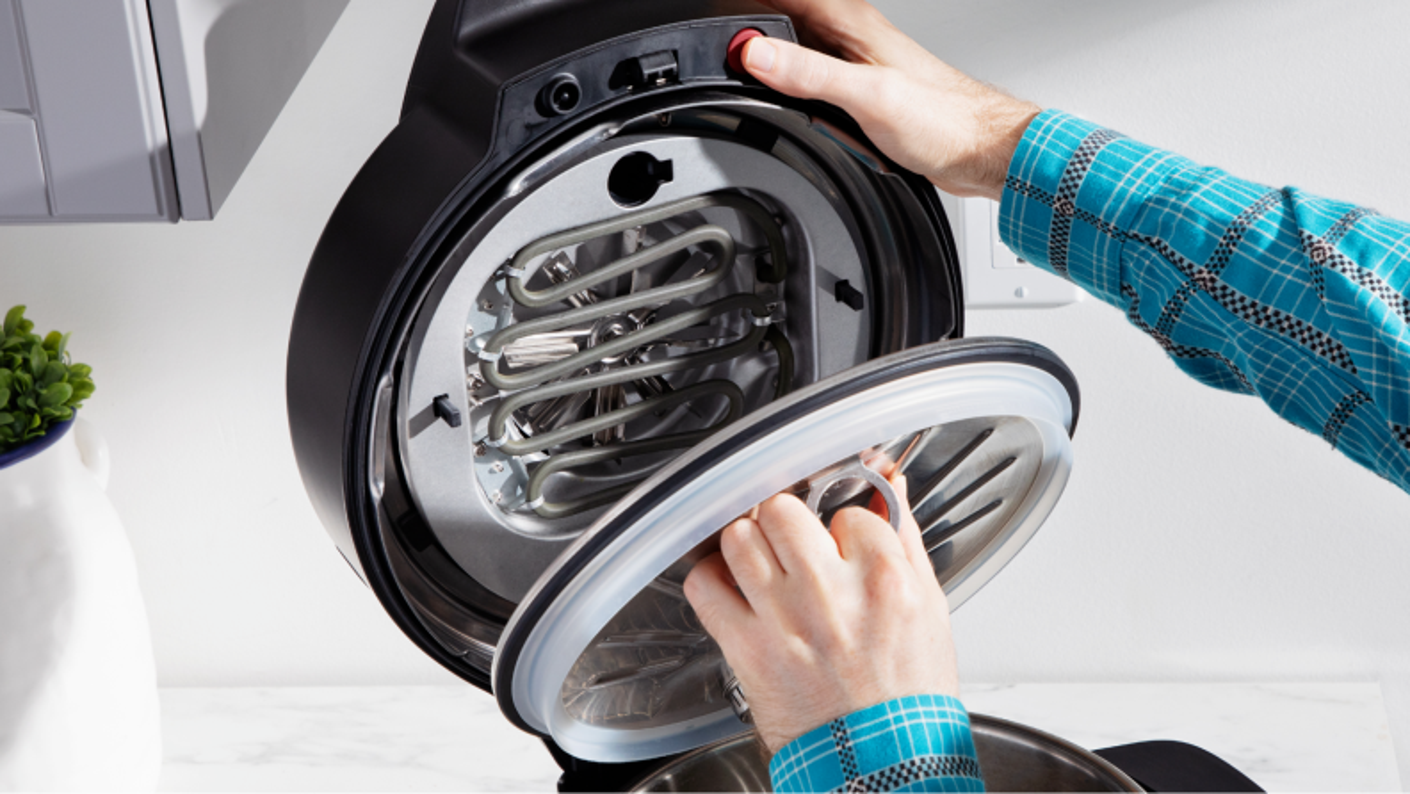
Query: How long is the black rubber gasket at [745, 438] in actual size?
Result: 0.219 metres
Query: To pick up the coiled heating element at [625, 342], how wide is it across?
Result: 0.151 metres
Query: Hey, how wide's the shirt cuff at [1079, 198]?
Result: 0.073 metres
Query: Camera-to-coiled heating element at [625, 342] range?
Result: 0.606 metres
Query: Compare the depth of the shirt cuff at [1079, 198] and the black rubber gasket at [745, 438]. Which is farther?
Result: The shirt cuff
